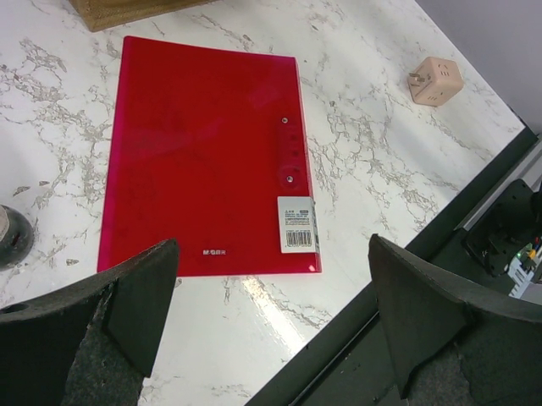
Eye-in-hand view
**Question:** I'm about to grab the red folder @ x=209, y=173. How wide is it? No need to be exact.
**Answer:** 24 cm

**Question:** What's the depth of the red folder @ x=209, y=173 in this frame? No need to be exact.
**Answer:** 40 cm

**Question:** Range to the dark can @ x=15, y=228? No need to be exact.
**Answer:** 29 cm

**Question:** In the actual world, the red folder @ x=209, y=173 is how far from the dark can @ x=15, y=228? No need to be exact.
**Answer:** 19 cm

